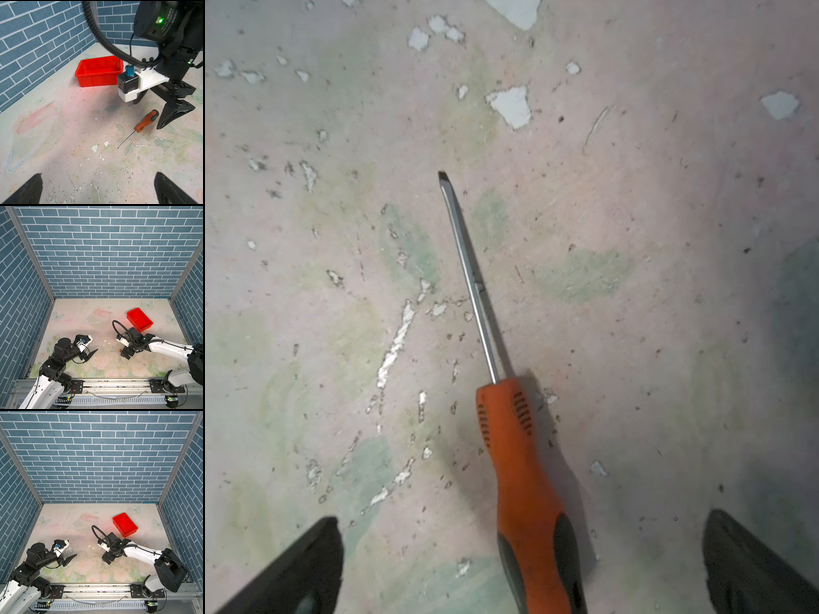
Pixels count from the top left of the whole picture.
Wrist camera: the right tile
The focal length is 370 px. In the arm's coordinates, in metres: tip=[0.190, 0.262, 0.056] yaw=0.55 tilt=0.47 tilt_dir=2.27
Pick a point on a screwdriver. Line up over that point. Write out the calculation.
Screwdriver: pixel (523, 478)
Where the gripper would land: (514, 483)
Error right in the picture ≈ 0.003 m
Error up in the picture ≈ 0.002 m
Picture right, in the arm's axes = (cos(yaw), sin(yaw)) = (cos(0.55), sin(0.55)) = (0.853, 0.523)
Picture up, in the arm's axes = (-sin(yaw), cos(yaw)) = (-0.523, 0.853)
Move = error right × picture right + error up × picture up = 0.003 × (0.853, 0.523) + 0.002 × (-0.523, 0.853) = (0.002, 0.003) m
Target = tip + move = (0.190, 0.262) + (0.002, 0.003) = (0.192, 0.265) m
Length of the move = √(0.002² + 0.003²) = 0.004 m
Lined up before the move (within 0.02 m)? 0.004 < 0.02, so yes
